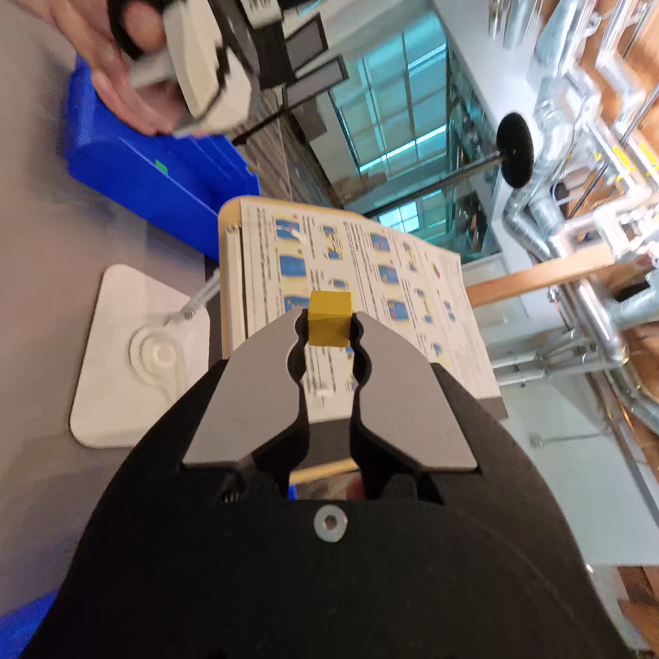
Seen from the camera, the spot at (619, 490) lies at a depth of 325.1cm.
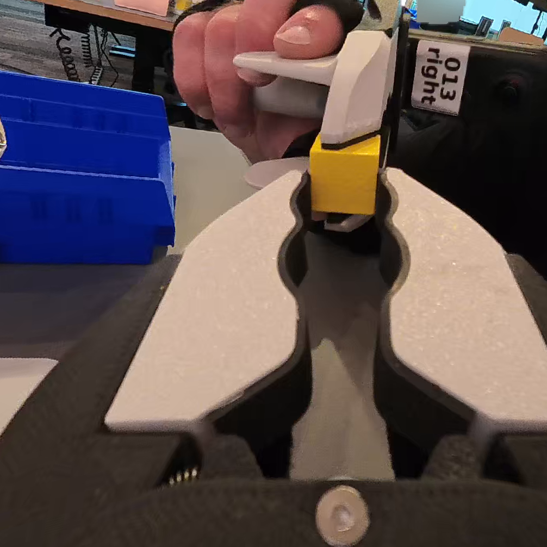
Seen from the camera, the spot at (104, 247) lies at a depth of 42.6cm.
